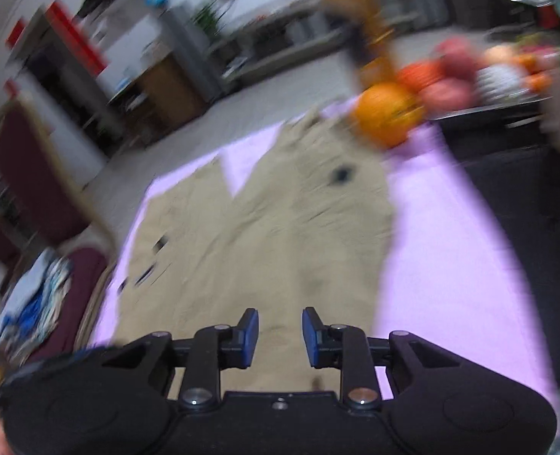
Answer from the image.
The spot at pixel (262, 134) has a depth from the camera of 55.9 cm.
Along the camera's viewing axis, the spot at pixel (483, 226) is 24.0 cm out.
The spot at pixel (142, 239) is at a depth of 52.7 cm.
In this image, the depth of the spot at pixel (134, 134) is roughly 237.0 cm.
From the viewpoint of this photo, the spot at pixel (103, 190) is 246.4 cm away.
